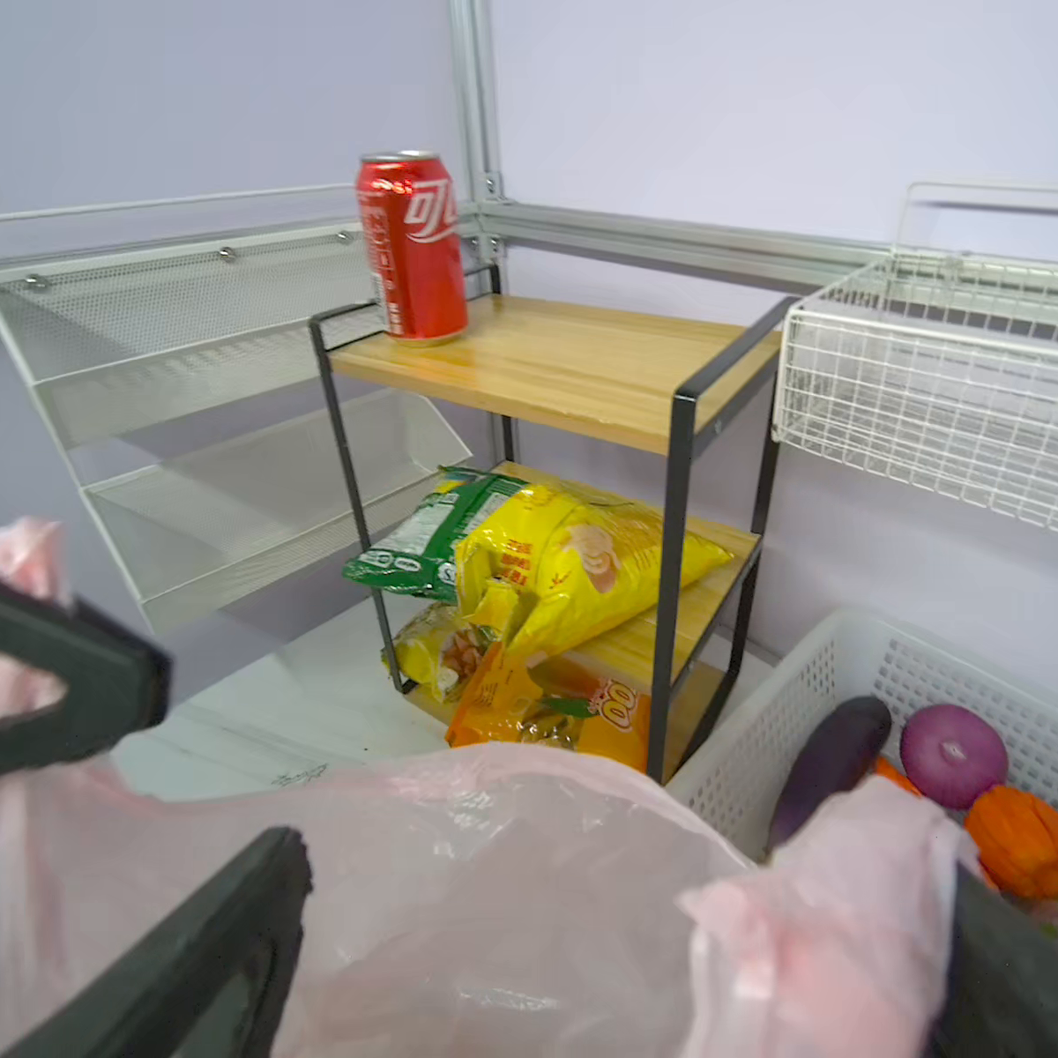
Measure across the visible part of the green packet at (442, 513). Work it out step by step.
Actual size ≈ 13.1 cm
Opposite edges: (394, 592), (469, 469)
Size in pixels = √((469 − 394)² + (592 − 469)²) = 144 px
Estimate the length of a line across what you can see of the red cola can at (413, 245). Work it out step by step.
Actual size ≈ 6.1 cm
Opposite edges: (368, 254), (458, 238)
Size in pixels = √((458 − 368)² + (254 − 238)²) = 91 px
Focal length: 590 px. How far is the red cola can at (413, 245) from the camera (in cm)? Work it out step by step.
Depth = focal length × actual size ÷ size in pixels = 590 × 6.1 ÷ 91 = 39.5 cm
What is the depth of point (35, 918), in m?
0.13
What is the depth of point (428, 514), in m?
0.52
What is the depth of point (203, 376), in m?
0.45
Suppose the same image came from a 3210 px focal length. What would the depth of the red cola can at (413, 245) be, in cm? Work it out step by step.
Depth = focal length × actual size ÷ size in pixels = 3210 × 6.1 ÷ 91 = 215.2 cm
